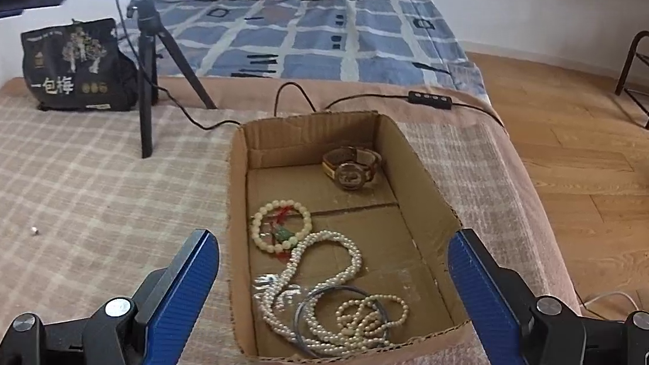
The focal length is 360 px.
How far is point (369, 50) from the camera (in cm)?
75.3
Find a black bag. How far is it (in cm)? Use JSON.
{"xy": [75, 66], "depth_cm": 46.3}
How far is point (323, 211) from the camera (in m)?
0.354
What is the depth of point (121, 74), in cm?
47.5
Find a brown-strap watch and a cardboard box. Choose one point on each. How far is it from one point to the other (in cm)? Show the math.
Brown-strap watch: pixel (352, 167), depth ≈ 36.6 cm
Cardboard box: pixel (400, 222), depth ≈ 34.5 cm
Offset across the image ≈ 7.2 cm
Depth offset = 36.6 - 34.5 = 2.1 cm
Total distance = sqrt(offset across the image^2 + depth offset^2) = sqrt(7.2^2 + 2.1^2) = 7.5 cm
